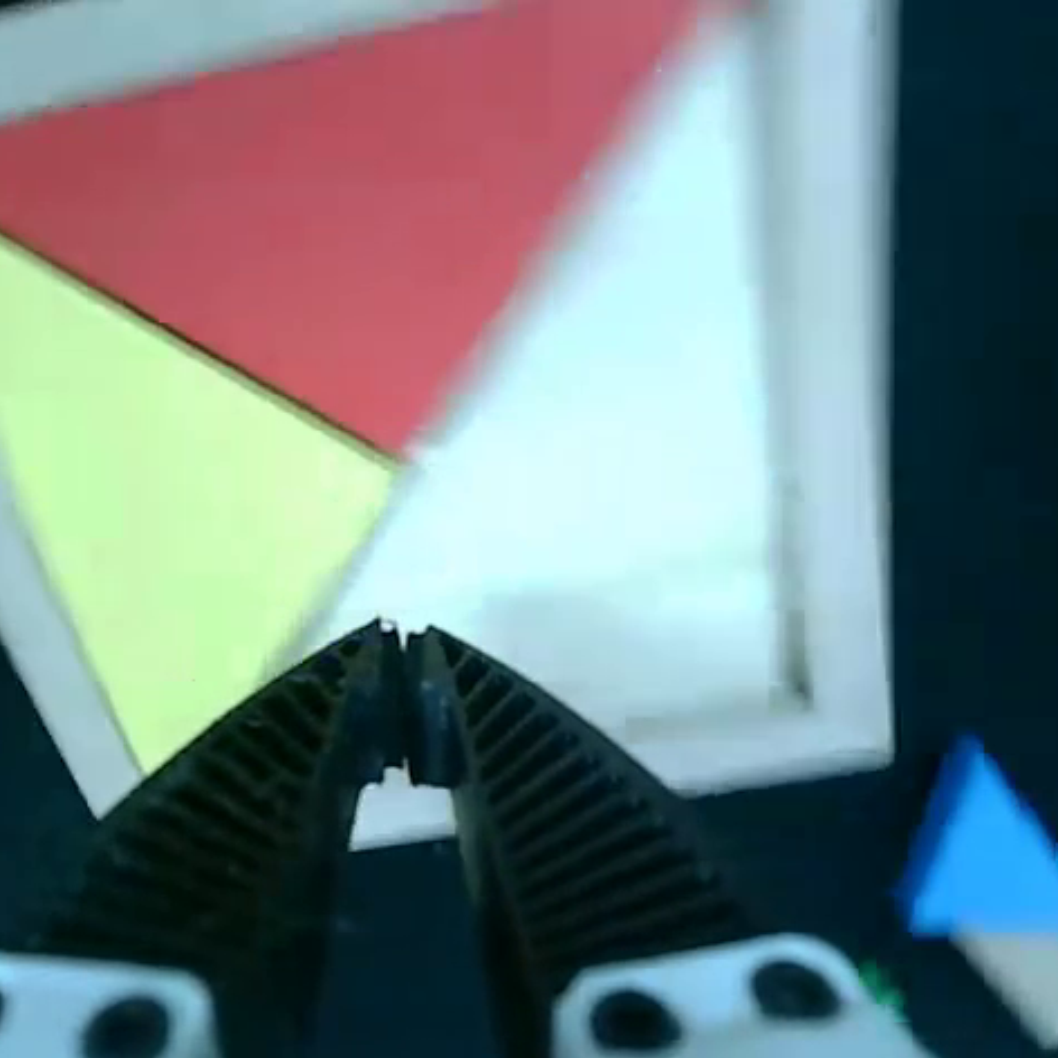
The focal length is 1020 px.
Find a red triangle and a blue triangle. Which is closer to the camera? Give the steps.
Red triangle: pixel (330, 214), depth ≈ 12.5 cm
Blue triangle: pixel (987, 868), depth ≈ 16.4 cm
Depths: 12.5 < 16.4
Answer: red triangle
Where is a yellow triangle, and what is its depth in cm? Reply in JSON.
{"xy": [196, 509], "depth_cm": 13.9}
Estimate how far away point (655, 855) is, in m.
0.091
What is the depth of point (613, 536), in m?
0.146
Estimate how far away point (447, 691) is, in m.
0.116
